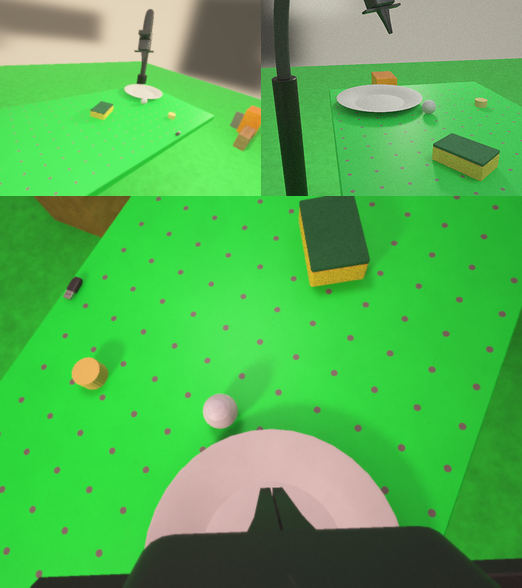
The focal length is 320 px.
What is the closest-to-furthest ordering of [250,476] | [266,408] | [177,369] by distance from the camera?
1. [250,476]
2. [266,408]
3. [177,369]

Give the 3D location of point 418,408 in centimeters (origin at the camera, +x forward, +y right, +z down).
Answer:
(36.3, 17.9, 1.8)

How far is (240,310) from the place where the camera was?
0.422m

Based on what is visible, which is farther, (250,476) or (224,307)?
(224,307)

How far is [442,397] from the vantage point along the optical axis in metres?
0.364

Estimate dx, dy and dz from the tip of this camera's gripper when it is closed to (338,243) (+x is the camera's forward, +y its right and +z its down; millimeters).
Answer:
(248, 91, -227)

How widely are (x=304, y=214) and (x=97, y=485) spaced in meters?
0.420

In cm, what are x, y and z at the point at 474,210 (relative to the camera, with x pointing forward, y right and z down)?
(42.8, 28.5, -24.3)

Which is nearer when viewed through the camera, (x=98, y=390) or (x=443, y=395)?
(x=443, y=395)

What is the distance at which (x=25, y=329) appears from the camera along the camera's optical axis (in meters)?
1.467

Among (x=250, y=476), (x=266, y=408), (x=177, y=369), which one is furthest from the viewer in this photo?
(x=177, y=369)

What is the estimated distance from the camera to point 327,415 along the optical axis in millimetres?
372

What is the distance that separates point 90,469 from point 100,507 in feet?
0.152

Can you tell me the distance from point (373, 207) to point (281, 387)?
11.41 inches

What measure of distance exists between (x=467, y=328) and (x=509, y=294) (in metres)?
0.070

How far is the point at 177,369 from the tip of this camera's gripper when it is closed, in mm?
296

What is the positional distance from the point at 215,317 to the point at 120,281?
15.4cm

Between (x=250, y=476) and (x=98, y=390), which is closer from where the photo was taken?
(x=250, y=476)

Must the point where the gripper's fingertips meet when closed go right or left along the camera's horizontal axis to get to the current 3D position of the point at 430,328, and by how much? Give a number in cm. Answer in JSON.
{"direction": "right", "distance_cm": 20.1}

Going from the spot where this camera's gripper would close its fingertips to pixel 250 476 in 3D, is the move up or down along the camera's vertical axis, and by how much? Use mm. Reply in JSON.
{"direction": "down", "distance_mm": 48}

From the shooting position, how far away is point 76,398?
41.1 cm

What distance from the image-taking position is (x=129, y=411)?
1.308ft

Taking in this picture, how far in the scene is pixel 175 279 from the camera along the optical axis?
1.467 ft

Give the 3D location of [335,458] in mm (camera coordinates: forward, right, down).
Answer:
(338, 79, 70)

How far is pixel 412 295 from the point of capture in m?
0.402

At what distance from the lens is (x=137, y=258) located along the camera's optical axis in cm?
46.4

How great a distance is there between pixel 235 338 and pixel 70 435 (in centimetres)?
23.9
